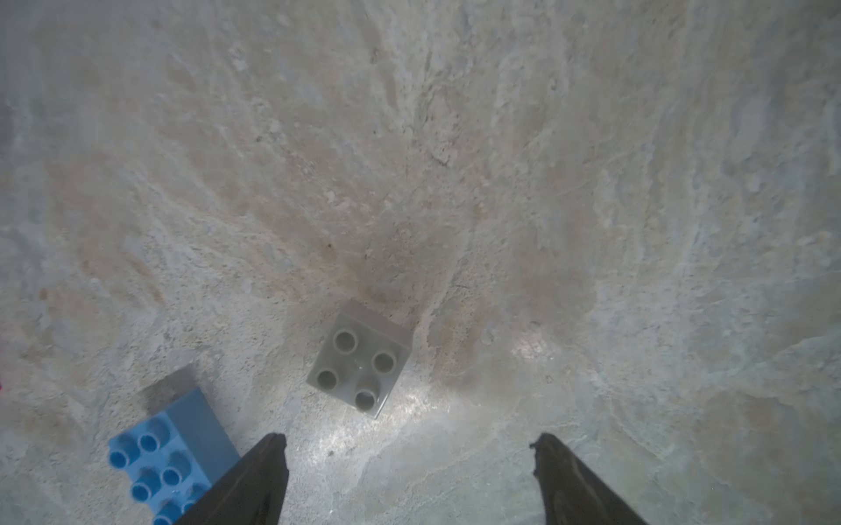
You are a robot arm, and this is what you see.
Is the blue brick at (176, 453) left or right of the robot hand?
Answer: Horizontally, the blue brick at (176, 453) is offset from the gripper to the left.
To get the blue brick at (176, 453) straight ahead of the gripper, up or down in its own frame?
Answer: To aim directly at the blue brick at (176, 453), the end effector must shift, in its own frame, down.
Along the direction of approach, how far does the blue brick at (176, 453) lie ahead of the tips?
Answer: The gripper's remaining advance to be level with the blue brick at (176, 453) is 1.7 cm.
